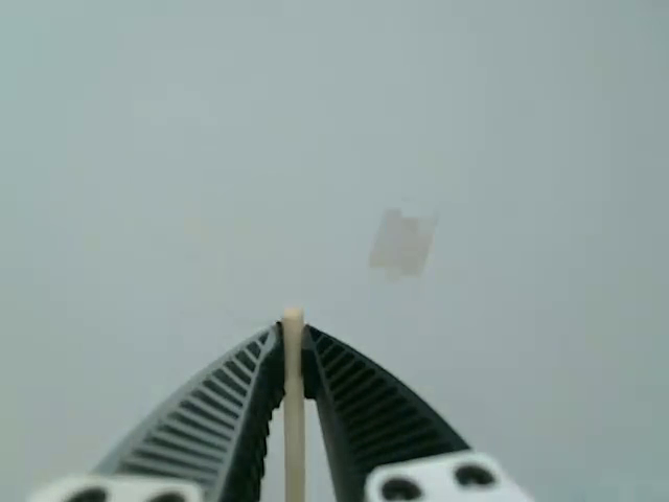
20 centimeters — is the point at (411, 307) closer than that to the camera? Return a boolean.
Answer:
False
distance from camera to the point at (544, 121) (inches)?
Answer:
Roughly 18.0 inches from the viewpoint.
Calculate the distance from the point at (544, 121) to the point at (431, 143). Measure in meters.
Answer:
I'd say 0.122 meters.
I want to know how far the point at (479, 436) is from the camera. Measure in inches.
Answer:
That's 18.5 inches.
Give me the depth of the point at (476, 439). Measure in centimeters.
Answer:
The camera is 47.1 centimeters from the point at (476, 439).
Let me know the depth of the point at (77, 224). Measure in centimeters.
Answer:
Roughly 35.6 centimeters.
